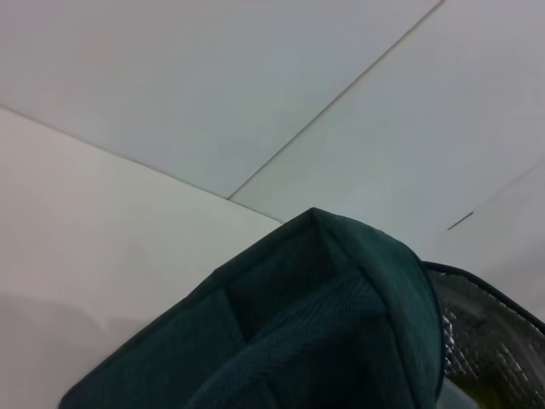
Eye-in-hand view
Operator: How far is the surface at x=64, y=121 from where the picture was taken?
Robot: 39.2 centimeters.
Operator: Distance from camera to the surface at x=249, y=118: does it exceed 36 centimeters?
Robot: Yes.
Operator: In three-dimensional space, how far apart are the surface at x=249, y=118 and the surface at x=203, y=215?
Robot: 9.8 centimeters.
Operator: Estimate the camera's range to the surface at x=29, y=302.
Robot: 28.0 centimeters.
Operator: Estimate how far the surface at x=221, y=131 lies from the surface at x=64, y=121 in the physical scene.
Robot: 12.9 centimeters.
